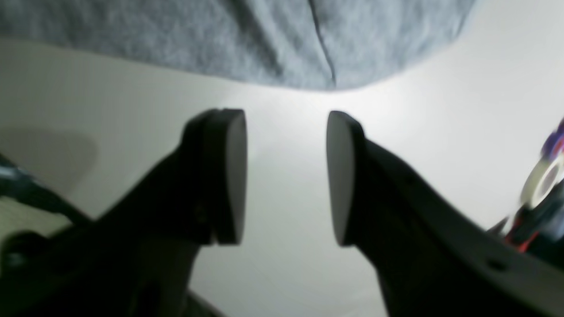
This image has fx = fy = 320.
Order the T-shirt at (238,18) and the point at (260,204) by distance to the camera: which is closest?
[A] the point at (260,204) [B] the T-shirt at (238,18)
Answer: B
Can you tell how far the point at (75,122) is from the camera?
[A] 8 centimeters [B] 16 centimeters [C] 2 centimeters [D] 4 centimeters
Answer: B
Is the point at (262,154) nearer the camera than the point at (327,194), or is it the reverse?
[A] the point at (262,154) [B] the point at (327,194)
Answer: A
Could you work out the distance between the point at (215,294) and the T-shirt at (238,18)?
[A] 10 centimeters [B] 20 centimeters
Answer: B
